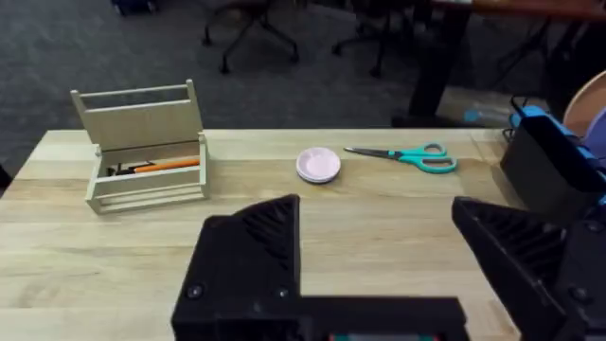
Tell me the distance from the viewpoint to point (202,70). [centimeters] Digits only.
245.9
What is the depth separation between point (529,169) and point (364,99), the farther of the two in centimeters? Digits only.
171.3
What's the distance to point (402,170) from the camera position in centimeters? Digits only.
64.3
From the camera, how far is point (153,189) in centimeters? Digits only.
60.1
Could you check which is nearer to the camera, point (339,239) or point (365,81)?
point (339,239)
